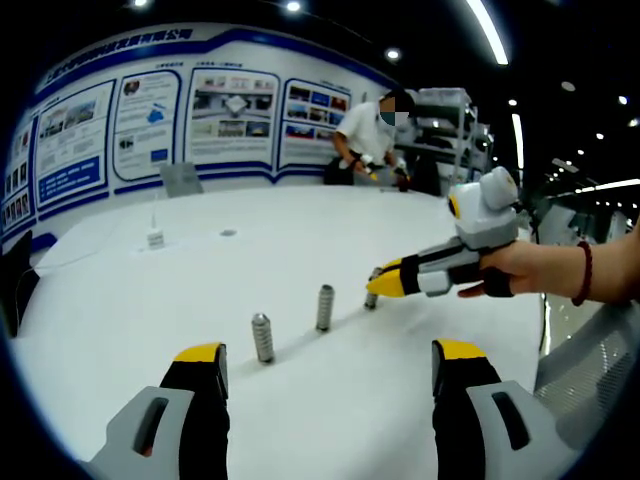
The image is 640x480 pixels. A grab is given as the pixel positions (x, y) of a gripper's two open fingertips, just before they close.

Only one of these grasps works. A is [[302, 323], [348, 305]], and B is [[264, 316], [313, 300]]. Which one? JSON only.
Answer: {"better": "A", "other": "slips"}

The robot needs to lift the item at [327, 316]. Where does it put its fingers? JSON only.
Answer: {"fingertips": [[311, 312], [336, 310]]}

